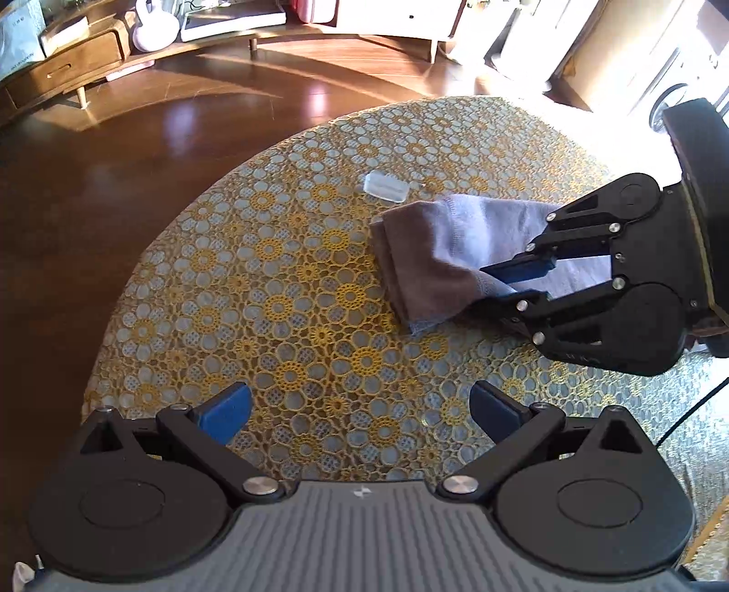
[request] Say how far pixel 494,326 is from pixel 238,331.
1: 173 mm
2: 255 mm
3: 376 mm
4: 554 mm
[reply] 1
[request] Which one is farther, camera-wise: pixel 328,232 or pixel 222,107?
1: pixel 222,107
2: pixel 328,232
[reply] 1
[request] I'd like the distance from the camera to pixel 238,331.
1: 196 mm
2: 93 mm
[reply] 1
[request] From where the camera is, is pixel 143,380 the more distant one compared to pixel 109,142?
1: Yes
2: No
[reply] 2
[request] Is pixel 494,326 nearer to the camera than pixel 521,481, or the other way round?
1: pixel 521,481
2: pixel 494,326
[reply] 1
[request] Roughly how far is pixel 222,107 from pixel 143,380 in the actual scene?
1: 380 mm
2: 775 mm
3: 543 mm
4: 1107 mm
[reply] 4
